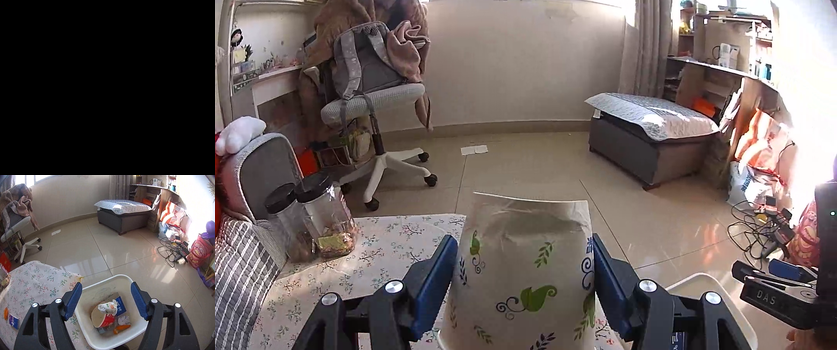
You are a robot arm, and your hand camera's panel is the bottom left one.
Judging from the image, how far is the white bin @ [118, 278] from the red paper bowl @ [105, 319]?
199 mm.
How far are the point at [41, 306] and the grey ottoman @ [120, 211] from each other?
926 mm.
In terms of distance to the camera, which is greater: the point at [177, 226] or the point at [57, 217]?
The point at [57, 217].
Guess how far the white bin @ [118, 278] is from the lens.
320 mm.
What's the depth to the red paper bowl @ [105, 319]?
329 mm.
Camera distance of the grey ottoman @ [120, 211]?
771 mm.
